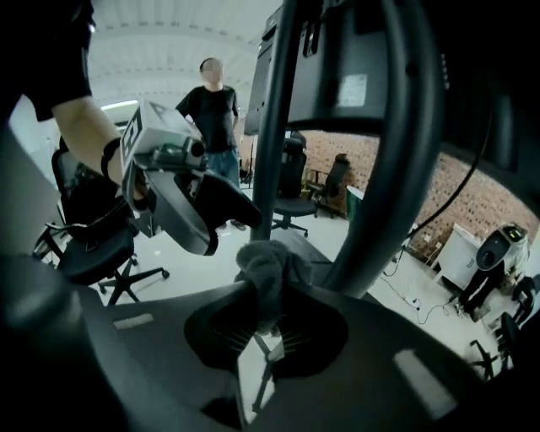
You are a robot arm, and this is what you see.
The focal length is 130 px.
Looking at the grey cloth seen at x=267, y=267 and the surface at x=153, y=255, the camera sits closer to the grey cloth seen at x=267, y=267.
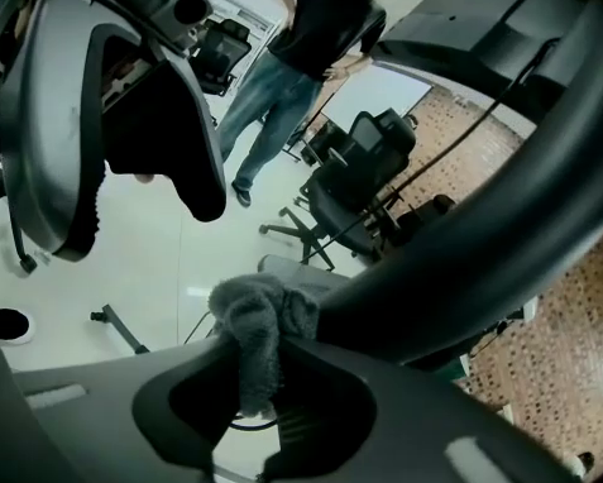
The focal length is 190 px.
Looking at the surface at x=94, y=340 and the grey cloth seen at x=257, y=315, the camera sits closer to the grey cloth seen at x=257, y=315.
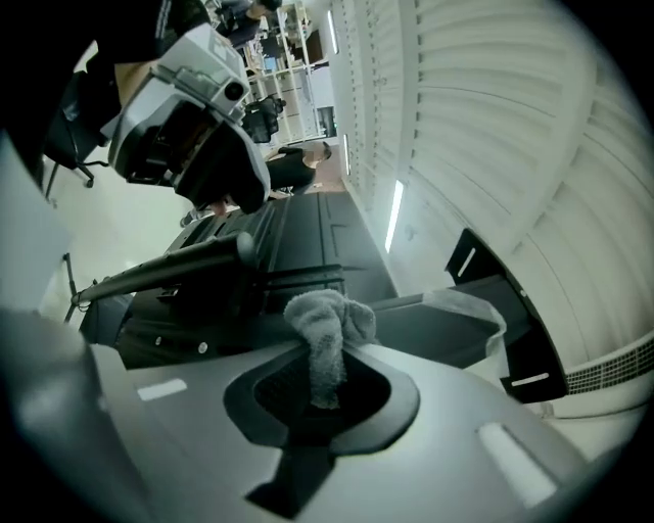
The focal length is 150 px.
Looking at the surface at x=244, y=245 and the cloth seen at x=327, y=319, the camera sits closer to the cloth seen at x=327, y=319.
